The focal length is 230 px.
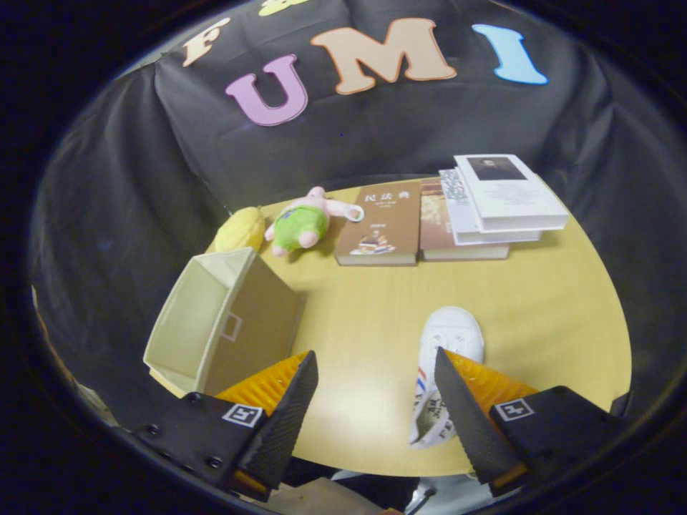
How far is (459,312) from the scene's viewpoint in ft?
0.919

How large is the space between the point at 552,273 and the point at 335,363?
0.424 m

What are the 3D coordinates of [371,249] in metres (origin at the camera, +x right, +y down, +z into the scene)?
(0.053, -0.018, 0.445)

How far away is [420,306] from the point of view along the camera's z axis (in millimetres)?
366

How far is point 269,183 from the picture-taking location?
87.6cm

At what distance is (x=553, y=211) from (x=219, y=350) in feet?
1.828

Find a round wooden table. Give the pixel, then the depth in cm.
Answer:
(372, 315), 38.9 cm

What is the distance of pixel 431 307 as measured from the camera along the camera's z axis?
35.7 cm

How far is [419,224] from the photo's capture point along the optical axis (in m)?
0.457

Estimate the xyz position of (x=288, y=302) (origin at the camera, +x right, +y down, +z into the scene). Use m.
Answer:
(-0.104, 0.093, 0.418)

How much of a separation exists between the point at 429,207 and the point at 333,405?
1.576ft

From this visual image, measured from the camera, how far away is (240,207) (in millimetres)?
993

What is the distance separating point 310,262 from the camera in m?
0.533

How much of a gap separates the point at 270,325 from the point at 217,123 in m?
0.877

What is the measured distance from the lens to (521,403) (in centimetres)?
5.1

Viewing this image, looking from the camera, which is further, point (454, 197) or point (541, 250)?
point (454, 197)

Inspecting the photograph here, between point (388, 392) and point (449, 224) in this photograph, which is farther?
point (449, 224)

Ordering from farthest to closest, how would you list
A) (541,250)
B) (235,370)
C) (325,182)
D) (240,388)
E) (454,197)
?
(325,182) → (454,197) → (541,250) → (235,370) → (240,388)
